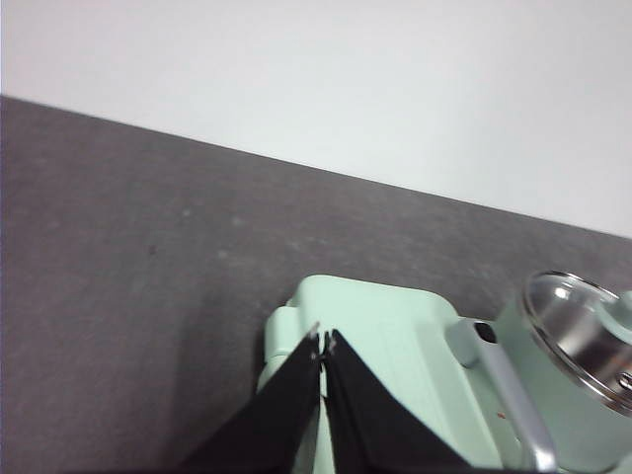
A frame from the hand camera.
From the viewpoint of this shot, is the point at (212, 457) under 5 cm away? no
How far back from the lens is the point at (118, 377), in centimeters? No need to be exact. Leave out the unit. 37
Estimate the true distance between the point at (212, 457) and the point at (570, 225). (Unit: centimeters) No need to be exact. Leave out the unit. 103
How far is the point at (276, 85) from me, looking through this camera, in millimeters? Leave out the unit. 672
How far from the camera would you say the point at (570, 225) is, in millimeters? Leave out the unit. 944
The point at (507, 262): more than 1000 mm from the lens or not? no
